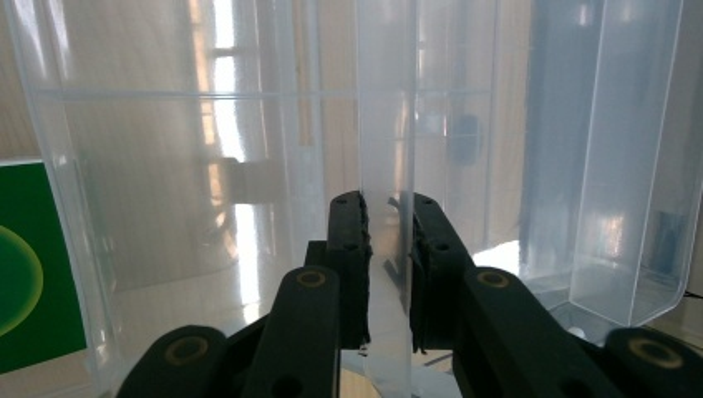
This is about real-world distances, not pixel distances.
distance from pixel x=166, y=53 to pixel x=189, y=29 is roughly 2.2 centimetres
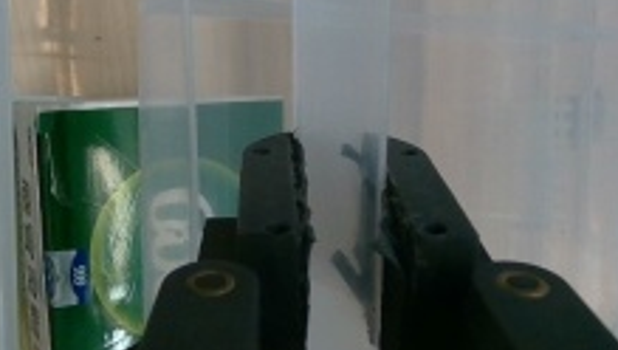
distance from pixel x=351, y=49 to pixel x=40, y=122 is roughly 9.1 centimetres
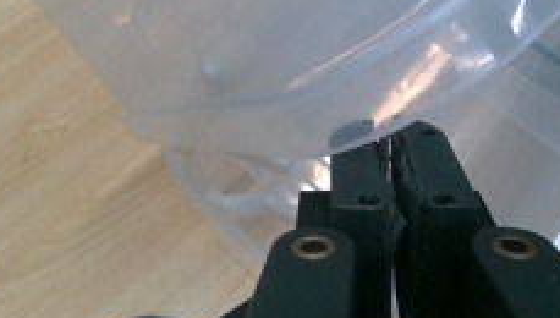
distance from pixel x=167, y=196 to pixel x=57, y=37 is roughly 14.4 centimetres
